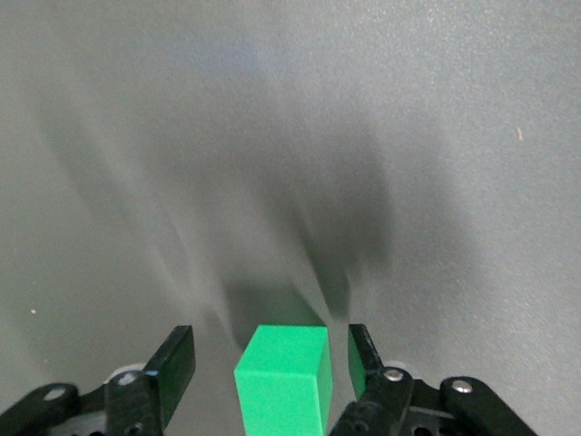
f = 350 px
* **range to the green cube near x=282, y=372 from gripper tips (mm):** 31
